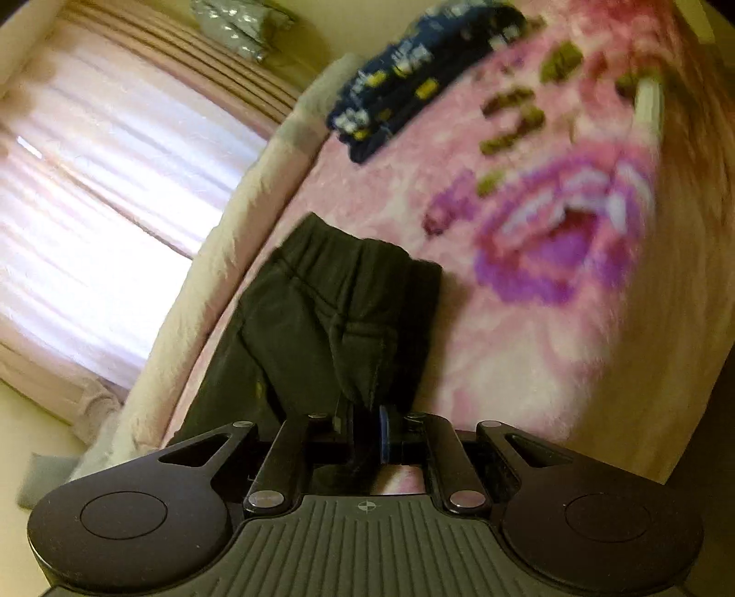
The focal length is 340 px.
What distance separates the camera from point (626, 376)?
0.298 feet

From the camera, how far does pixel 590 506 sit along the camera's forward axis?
0.05 metres

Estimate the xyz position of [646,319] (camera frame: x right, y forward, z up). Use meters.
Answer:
(0.100, 0.091, -0.001)

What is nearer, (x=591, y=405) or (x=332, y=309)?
(x=591, y=405)

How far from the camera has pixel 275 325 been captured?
0.704 feet

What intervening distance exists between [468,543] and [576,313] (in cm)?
9.8

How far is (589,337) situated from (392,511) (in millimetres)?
94

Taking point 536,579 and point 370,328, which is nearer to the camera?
point 536,579

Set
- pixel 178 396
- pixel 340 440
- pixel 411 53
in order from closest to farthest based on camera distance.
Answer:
1. pixel 340 440
2. pixel 411 53
3. pixel 178 396

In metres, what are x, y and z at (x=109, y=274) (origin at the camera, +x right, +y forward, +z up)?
(-1.481, 1.555, 0.244)

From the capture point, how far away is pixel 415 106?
1.164 ft

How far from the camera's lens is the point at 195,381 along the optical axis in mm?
664

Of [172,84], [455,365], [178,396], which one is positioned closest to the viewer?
[455,365]

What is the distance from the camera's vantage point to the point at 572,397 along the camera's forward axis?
3.94 inches

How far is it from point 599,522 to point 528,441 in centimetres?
3.5

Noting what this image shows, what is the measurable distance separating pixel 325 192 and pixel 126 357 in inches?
73.84

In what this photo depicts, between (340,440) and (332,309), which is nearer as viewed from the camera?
(340,440)

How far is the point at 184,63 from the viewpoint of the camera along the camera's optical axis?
1372mm

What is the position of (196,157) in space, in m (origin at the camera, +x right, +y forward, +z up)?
(-0.955, 1.609, 0.907)

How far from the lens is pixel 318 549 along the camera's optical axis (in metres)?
0.04

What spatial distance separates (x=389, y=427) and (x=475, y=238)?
0.12 m

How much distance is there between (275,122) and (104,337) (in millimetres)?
1656

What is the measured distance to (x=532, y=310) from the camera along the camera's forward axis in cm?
12.7
